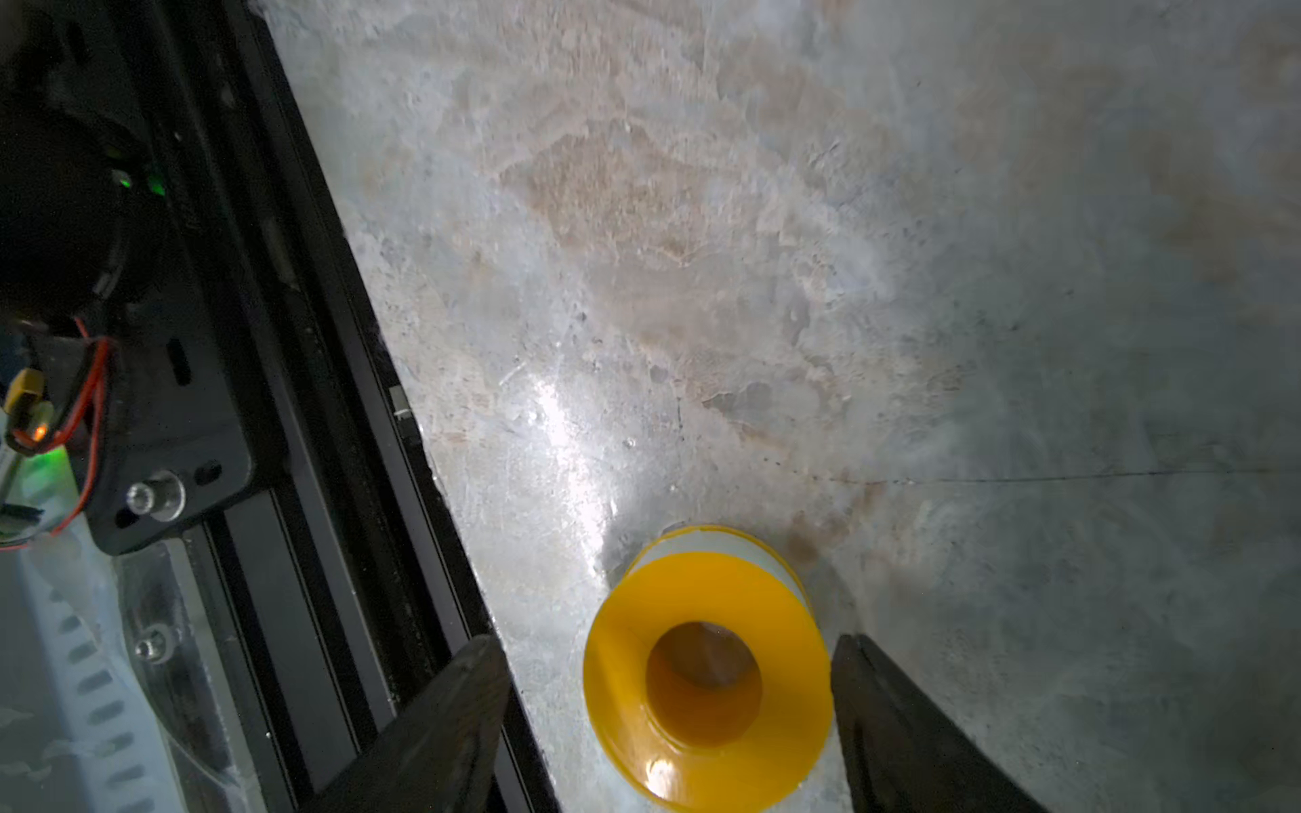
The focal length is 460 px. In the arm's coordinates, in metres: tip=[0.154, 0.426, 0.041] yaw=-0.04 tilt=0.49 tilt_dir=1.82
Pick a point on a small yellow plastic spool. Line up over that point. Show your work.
Small yellow plastic spool: at (684, 721)
Going straight down, the gripper lands at: (673, 627)
Error right in the picture ≈ 0.002 m
Error up in the picture ≈ -0.024 m
Picture right, in the arm's axes = (cos(yaw), sin(yaw)) = (cos(-0.04), sin(-0.04)) = (0.999, -0.040)
Picture up, in the arm's axes = (-sin(yaw), cos(yaw)) = (0.040, 0.999)
Move = error right * picture right + error up * picture up = 0.002 * (0.999, -0.040) + (-0.024) * (0.040, 0.999) = (0.001, -0.024) m
New position = tip + move = (0.154, 0.426) + (0.001, -0.024) = (0.155, 0.402) m
Length of the move = sqrt(0.001^2 + (-0.024)^2) = 0.024 m
Lined up before moving (within 0.02 m)? 0.024 >= 0.02, so no
